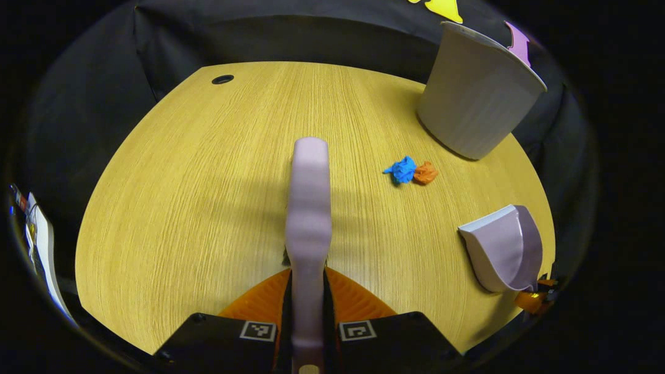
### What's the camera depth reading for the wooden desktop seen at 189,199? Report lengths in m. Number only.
0.158

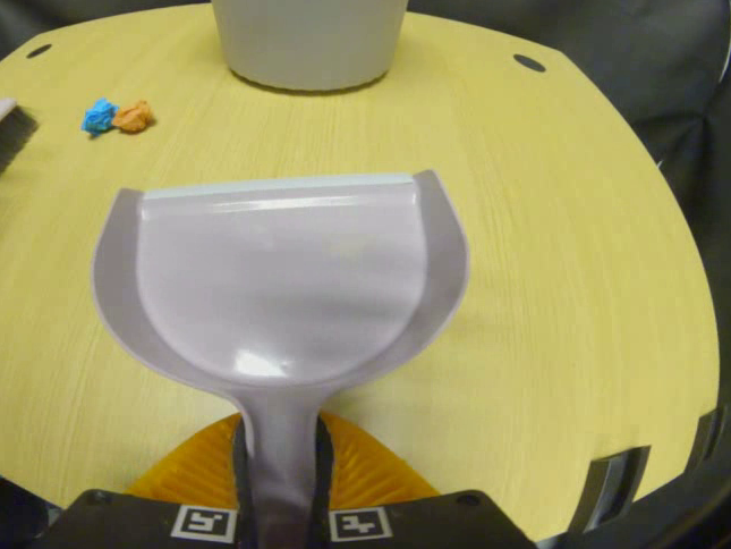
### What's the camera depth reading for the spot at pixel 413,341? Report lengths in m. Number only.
0.166

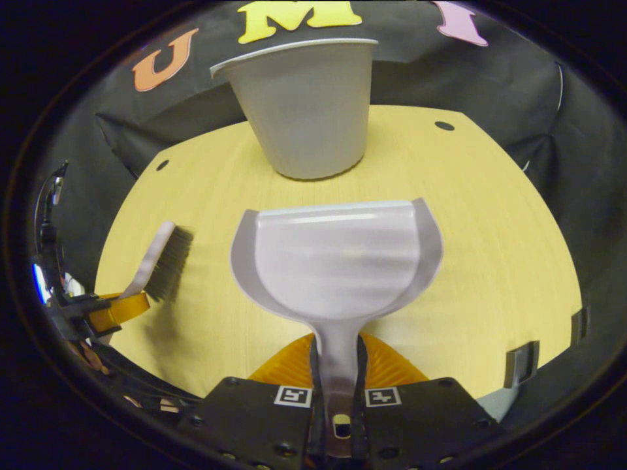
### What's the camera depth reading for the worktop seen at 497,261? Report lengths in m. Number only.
0.171

